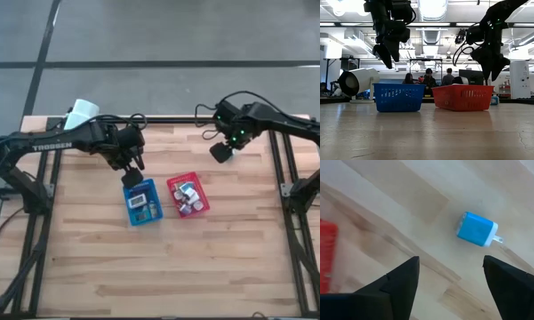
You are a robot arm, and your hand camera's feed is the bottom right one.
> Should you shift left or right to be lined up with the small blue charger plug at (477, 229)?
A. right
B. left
A.
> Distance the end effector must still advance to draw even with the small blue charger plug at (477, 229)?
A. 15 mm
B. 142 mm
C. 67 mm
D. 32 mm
C.
